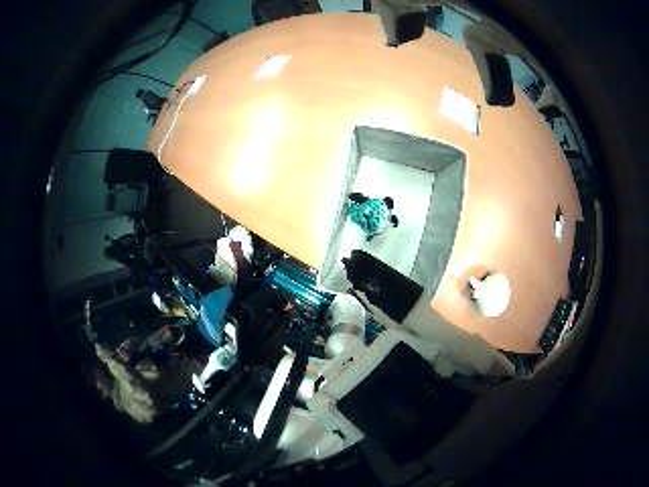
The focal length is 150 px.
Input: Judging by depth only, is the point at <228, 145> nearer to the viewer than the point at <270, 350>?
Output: yes
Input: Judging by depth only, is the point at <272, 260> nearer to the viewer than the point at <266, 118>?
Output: no
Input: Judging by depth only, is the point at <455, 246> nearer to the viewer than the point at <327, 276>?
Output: yes
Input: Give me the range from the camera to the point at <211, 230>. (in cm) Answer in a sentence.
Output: Its depth is about 176.1 cm.
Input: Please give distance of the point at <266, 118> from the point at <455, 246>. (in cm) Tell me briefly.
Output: Roughly 68.6 cm in a straight line.
